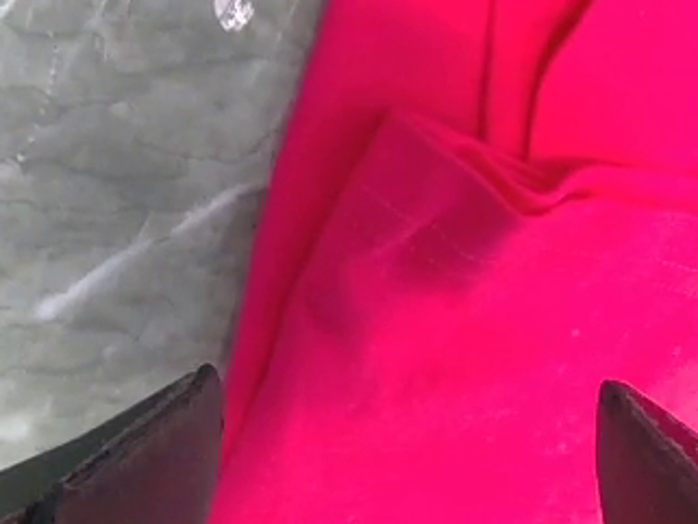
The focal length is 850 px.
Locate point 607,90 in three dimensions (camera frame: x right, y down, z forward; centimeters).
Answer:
(5.3, -3.5, 17.0)

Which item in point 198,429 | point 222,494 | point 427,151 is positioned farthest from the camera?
point 222,494

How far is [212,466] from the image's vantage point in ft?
0.477

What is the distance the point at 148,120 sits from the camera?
154mm

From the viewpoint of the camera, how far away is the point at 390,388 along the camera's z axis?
0.180 meters

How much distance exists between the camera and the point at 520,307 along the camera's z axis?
185 mm

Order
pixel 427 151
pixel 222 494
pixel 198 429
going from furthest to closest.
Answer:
pixel 222 494
pixel 427 151
pixel 198 429

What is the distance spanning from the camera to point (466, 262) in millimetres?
171

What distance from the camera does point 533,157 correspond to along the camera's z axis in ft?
0.562

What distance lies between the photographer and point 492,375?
19.2cm

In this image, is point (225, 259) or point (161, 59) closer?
point (161, 59)

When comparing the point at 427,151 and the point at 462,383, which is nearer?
the point at 427,151

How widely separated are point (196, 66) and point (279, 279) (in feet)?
0.141

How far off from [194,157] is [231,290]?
0.098ft

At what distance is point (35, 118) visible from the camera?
0.147 m

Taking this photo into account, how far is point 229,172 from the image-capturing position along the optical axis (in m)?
0.163

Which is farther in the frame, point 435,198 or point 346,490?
point 346,490

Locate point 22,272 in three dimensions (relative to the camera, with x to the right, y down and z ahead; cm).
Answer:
(-5.8, 0.2, 15.9)

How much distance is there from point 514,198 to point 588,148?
2.3 cm

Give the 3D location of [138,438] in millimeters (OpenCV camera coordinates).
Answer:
(-27, 23, 115)

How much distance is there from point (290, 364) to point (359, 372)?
1.5cm
